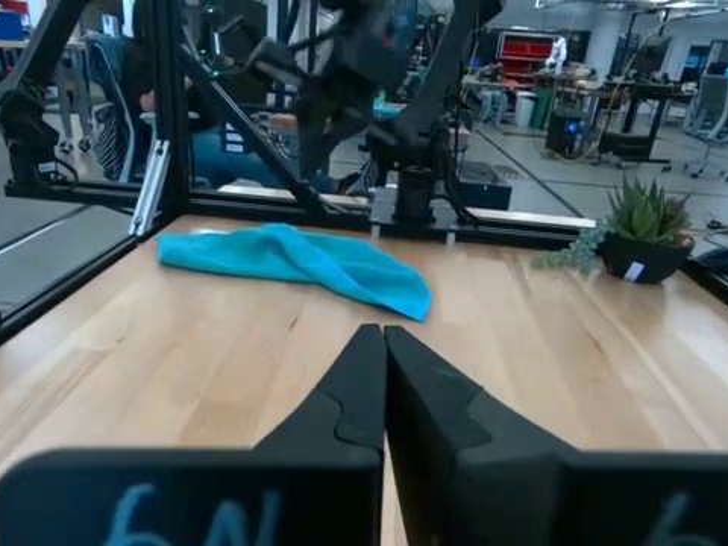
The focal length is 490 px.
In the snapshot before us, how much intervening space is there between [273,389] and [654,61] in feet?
17.472

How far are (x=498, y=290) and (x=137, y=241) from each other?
45.1cm

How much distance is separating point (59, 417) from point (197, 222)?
1.430 ft

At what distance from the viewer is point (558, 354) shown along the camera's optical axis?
456mm

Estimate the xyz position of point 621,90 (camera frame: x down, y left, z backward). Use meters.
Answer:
(-1.652, -2.313, -4.590)

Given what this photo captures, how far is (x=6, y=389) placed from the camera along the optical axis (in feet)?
1.095

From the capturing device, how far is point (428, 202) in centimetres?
71.3

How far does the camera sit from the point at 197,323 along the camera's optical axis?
1.457 ft

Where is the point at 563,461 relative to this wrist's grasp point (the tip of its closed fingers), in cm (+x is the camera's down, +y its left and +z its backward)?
(-0.4, -1.2, 7.1)

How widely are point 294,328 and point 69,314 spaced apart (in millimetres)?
208

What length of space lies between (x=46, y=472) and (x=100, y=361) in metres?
0.394

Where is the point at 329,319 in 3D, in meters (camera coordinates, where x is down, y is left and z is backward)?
(0.045, 0.034, -0.477)

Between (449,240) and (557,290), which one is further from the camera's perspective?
(449,240)

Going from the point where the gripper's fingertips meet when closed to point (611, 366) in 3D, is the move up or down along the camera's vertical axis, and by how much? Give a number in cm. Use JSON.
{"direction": "down", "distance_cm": 6.2}

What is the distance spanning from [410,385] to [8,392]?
1.214 ft

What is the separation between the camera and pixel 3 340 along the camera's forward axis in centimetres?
39.4

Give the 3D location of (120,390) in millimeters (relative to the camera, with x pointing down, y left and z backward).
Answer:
(85, 177, -347)

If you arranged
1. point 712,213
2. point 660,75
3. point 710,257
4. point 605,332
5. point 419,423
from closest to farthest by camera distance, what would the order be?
point 419,423
point 605,332
point 710,257
point 712,213
point 660,75

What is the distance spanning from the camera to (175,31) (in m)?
0.663

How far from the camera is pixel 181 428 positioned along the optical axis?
1.044 ft

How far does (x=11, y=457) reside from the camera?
0.280 metres

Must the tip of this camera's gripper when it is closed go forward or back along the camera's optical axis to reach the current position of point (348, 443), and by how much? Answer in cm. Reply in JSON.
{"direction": "back", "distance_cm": 5.1}

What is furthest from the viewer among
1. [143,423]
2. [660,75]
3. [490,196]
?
[660,75]

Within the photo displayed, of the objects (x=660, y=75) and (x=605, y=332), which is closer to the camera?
(x=605, y=332)

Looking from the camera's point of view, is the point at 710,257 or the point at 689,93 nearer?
the point at 710,257

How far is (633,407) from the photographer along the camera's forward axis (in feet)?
1.280

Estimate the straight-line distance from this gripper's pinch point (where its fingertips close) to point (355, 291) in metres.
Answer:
0.406
